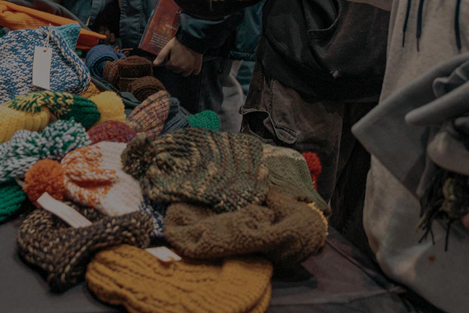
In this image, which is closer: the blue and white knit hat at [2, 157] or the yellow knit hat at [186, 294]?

the yellow knit hat

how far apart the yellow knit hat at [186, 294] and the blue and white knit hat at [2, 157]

42.1 centimetres

